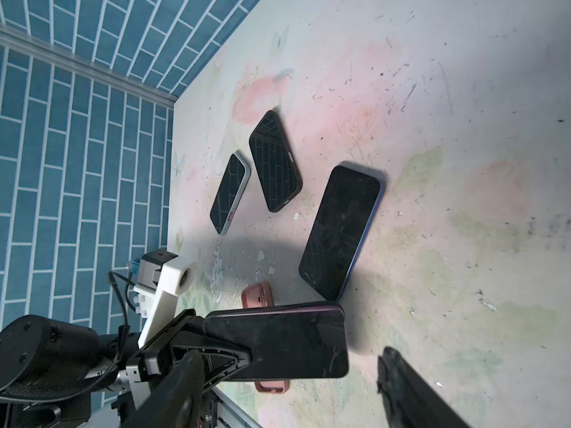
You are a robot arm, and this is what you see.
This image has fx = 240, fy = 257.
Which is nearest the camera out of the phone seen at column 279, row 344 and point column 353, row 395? phone seen at column 279, row 344
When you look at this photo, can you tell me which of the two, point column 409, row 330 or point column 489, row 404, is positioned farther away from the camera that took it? point column 409, row 330
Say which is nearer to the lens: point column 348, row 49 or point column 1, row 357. point column 1, row 357
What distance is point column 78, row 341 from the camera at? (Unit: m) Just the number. 0.207
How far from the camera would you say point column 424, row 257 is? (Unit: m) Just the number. 0.226
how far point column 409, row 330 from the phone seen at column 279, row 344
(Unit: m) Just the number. 0.126
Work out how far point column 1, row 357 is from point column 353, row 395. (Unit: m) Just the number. 0.315
